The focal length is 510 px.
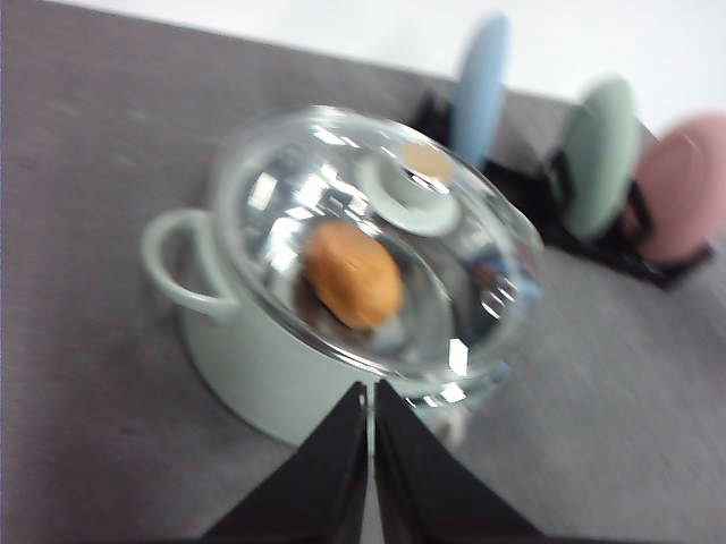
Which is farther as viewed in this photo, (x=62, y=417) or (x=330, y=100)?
(x=330, y=100)

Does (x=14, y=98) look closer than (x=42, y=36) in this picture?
Yes

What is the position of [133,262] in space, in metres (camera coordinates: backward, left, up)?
(-0.429, 0.203, 0.007)

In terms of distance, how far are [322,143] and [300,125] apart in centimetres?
2.8

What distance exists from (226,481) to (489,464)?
0.216 metres

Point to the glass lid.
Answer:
(373, 244)

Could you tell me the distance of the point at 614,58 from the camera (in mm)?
974

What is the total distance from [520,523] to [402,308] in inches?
15.64

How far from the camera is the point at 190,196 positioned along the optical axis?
1.631 ft

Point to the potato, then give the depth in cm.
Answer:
(354, 275), 37.6 cm

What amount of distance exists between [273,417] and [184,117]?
0.380 m

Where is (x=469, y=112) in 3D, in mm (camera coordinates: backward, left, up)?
(-523, -93, 161)

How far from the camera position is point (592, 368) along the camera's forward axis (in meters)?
0.562

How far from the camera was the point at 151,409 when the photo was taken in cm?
36.1

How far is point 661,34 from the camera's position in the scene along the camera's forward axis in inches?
37.77

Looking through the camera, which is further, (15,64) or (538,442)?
(15,64)

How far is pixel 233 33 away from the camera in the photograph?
712 millimetres

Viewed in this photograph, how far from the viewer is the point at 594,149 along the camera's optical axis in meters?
0.569

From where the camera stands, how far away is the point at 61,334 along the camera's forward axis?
0.370m
